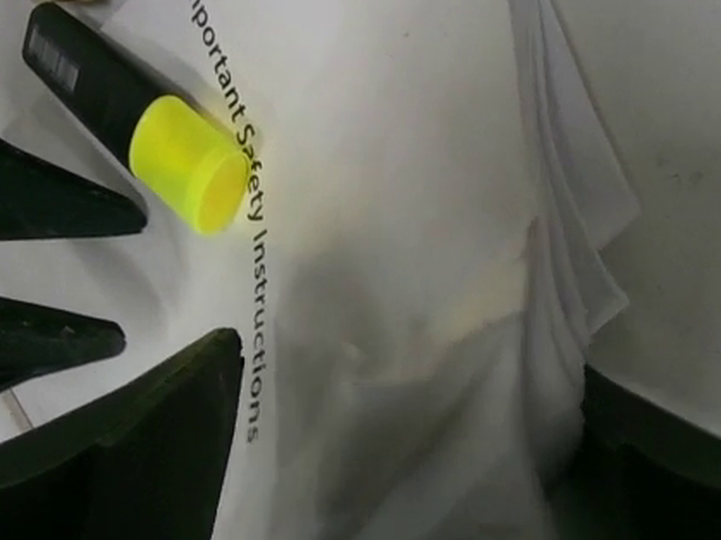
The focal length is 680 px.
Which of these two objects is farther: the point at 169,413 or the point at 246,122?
the point at 246,122

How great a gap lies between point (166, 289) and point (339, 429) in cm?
10.4

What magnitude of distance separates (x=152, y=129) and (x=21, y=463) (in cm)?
12.6

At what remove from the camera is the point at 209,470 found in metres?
0.127

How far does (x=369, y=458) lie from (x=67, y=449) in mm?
70

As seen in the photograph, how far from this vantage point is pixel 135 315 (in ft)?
0.796

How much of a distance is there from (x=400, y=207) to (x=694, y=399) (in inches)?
2.96

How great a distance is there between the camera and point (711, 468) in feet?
0.228

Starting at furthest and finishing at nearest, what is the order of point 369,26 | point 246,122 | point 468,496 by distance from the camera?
point 246,122 → point 369,26 → point 468,496

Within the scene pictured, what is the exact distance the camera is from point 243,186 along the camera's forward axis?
0.622 feet

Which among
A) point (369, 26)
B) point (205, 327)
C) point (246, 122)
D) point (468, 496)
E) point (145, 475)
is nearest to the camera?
point (145, 475)

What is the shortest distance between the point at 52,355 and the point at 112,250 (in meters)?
0.059

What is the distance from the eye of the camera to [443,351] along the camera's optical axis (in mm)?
131

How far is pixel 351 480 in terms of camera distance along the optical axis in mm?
144

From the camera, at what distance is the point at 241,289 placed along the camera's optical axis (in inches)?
7.90

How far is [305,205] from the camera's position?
0.589 feet

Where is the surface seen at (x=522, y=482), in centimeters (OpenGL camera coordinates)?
(2.7, -3.5, -11.1)

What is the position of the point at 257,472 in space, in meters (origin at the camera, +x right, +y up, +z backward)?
(-0.026, -0.051, -0.176)

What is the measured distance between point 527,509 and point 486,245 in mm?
54

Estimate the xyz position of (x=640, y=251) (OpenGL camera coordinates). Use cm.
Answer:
(5.6, 0.4, -13.2)

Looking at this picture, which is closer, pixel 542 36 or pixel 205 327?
pixel 542 36

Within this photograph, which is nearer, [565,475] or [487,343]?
[565,475]

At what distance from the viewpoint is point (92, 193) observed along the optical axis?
0.210 metres
